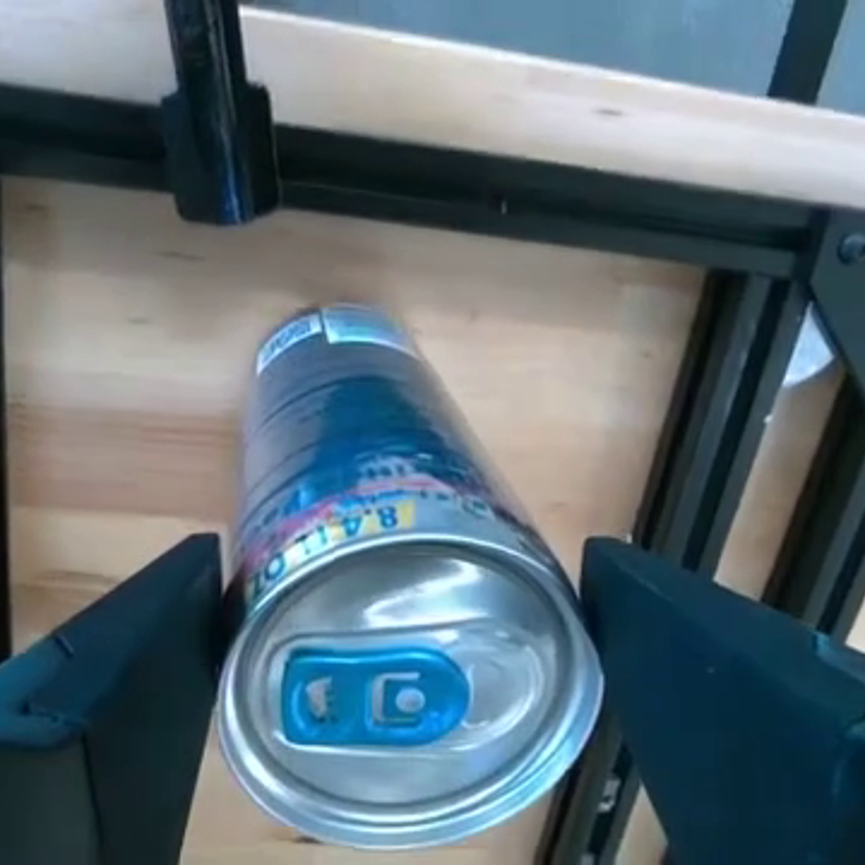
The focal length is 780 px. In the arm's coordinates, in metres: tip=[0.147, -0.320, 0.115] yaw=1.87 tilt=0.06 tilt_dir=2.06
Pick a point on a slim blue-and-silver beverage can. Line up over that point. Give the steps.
Slim blue-and-silver beverage can: pixel (392, 637)
Spot straight below the gripper: (424, 567)
Error right in the image ≈ -0.006 m
Error up in the image ≈ -0.002 m
Image right, in the arm's axes = (cos(yaw), sin(yaw)) = (cos(1.87), sin(1.87)) = (-0.295, 0.956)
Image up, in the arm's axes = (-sin(yaw), cos(yaw)) = (-0.956, -0.295)
Move = error right × image right + error up × image up = -0.006 × (-0.295, 0.956) + (-0.002) × (-0.956, -0.295) = (0.004, -0.005) m
New position = tip + move = (0.147, -0.320) + (0.004, -0.005) = (0.151, -0.325) m
Distance to move = √(0.004² + (-0.005)²) = 0.006 m
Lined up before moving (within 0.02 m)? 0.006 < 0.02, so yes
